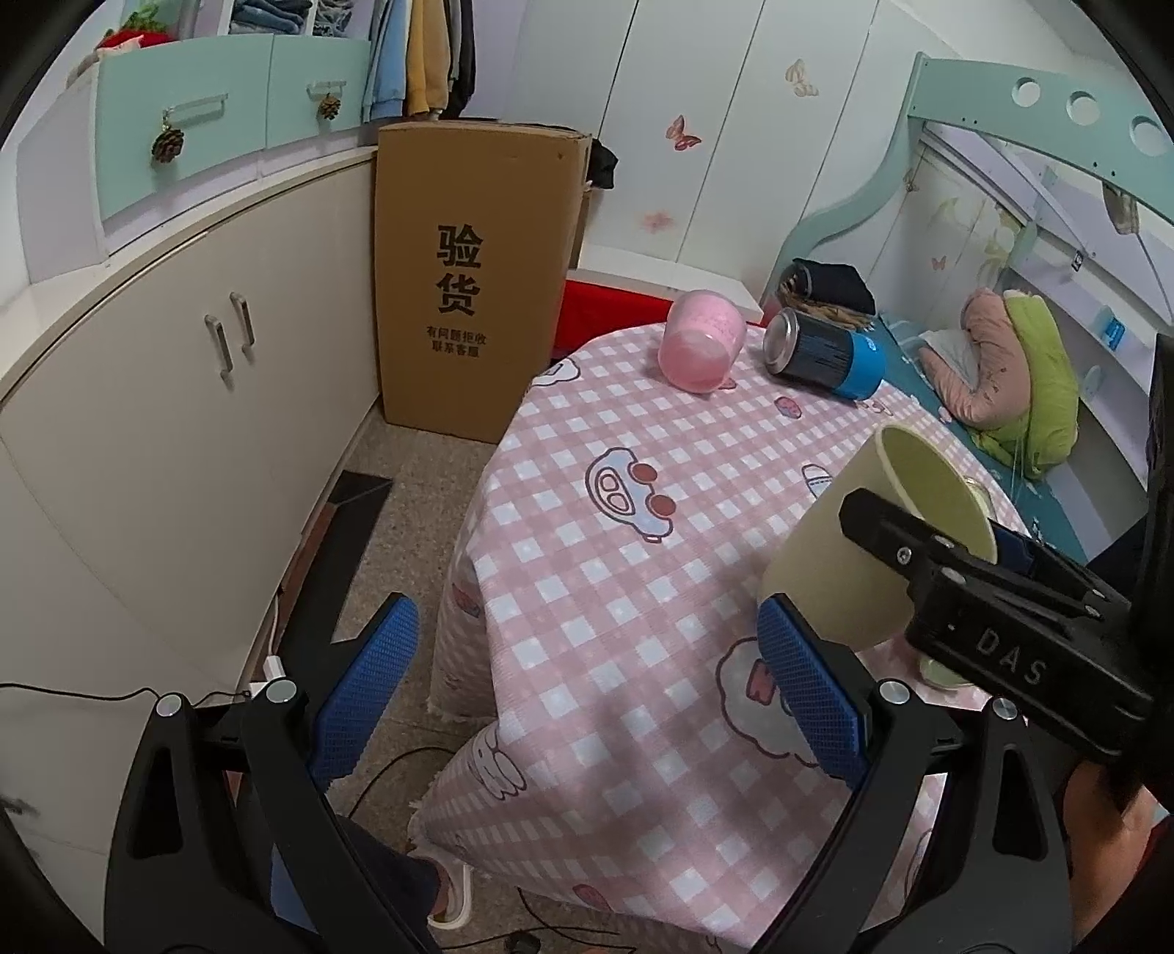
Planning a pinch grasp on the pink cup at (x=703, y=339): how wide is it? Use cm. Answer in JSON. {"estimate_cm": 5.6}
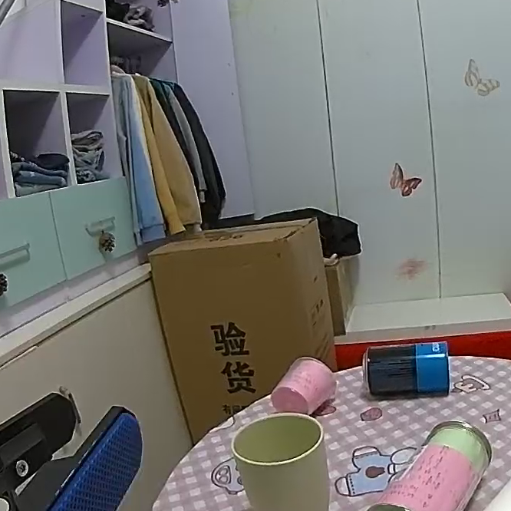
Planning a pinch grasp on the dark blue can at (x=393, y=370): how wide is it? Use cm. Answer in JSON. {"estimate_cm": 6.7}
